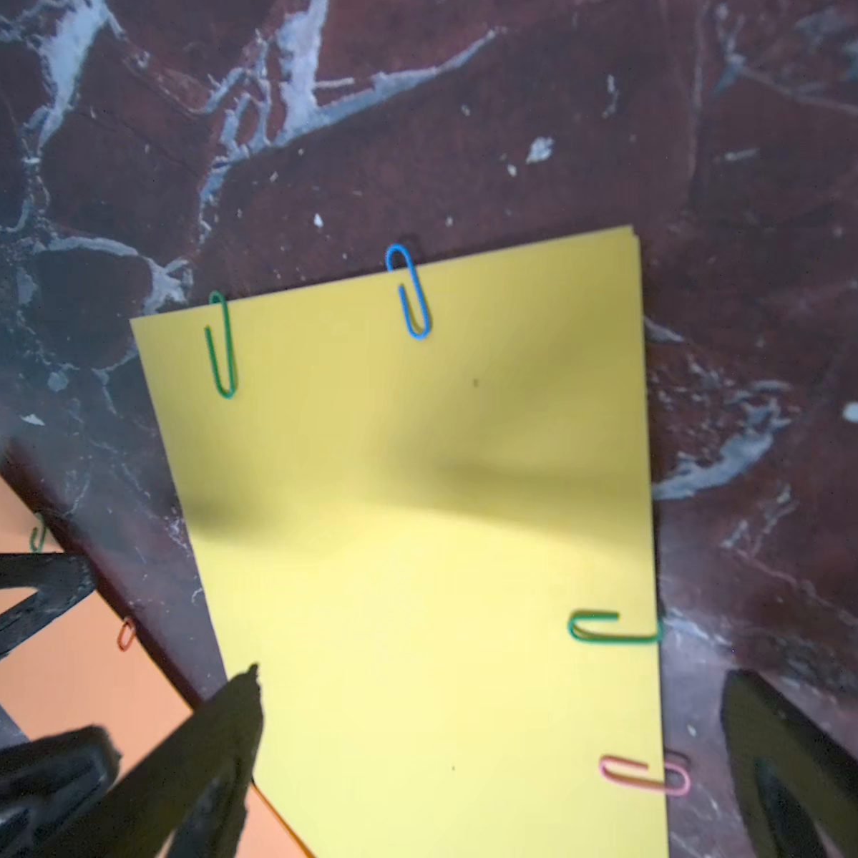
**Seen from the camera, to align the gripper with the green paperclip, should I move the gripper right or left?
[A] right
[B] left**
[B]

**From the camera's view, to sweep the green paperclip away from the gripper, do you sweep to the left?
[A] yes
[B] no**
[A]

